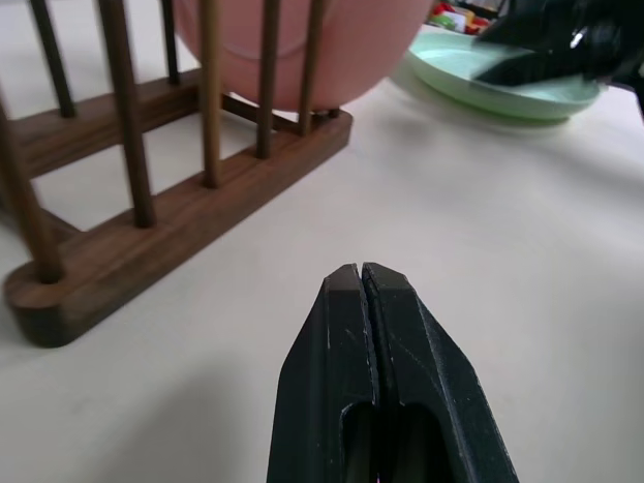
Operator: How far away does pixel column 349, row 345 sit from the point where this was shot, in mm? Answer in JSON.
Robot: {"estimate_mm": 65}
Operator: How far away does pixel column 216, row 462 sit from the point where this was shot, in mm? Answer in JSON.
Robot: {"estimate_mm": 114}
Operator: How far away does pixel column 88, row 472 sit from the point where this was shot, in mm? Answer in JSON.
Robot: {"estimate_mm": 108}
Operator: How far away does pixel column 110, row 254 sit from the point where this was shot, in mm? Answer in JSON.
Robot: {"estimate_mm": 147}
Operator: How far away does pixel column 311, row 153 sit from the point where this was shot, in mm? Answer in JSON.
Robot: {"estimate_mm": 239}
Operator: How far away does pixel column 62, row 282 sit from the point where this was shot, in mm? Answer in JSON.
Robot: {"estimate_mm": 133}
